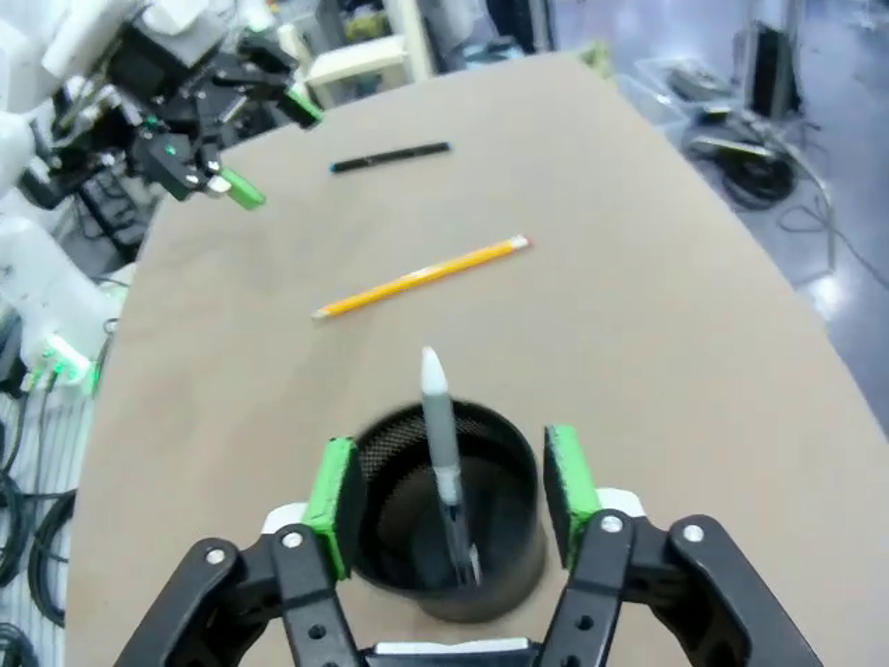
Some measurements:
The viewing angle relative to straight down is 40 deg.
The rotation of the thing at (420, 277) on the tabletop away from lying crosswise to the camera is 17 deg.
